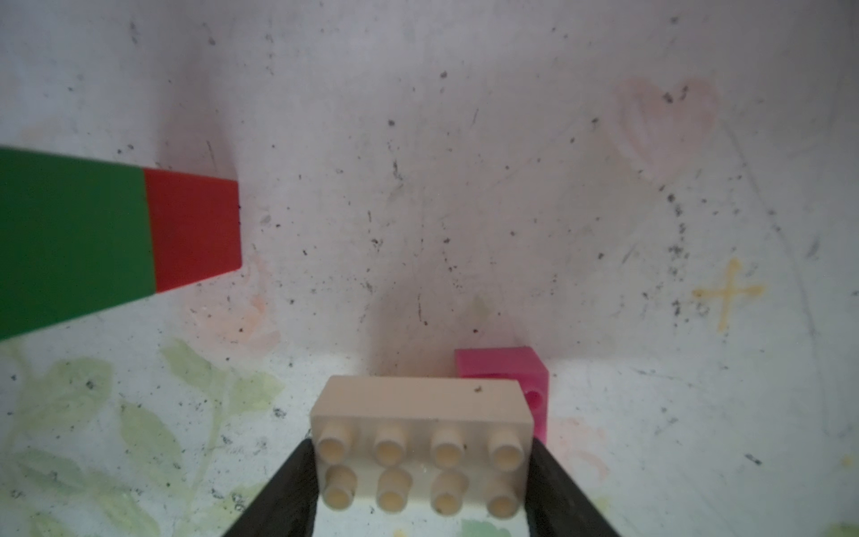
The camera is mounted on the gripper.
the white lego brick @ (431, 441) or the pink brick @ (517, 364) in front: The white lego brick
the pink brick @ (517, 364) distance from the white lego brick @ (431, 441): 4 centimeters
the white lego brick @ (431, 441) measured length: 6 centimeters
